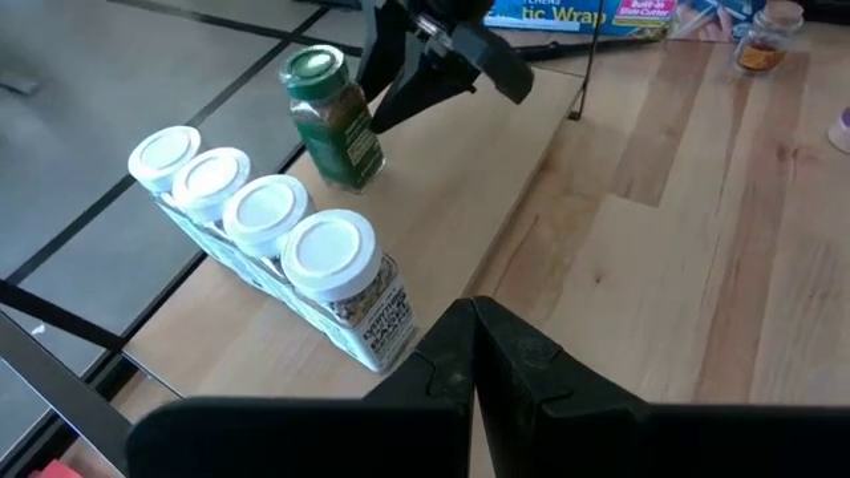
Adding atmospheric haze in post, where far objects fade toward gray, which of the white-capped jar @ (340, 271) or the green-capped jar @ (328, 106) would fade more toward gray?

the green-capped jar

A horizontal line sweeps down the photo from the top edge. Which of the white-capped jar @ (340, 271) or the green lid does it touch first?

the green lid

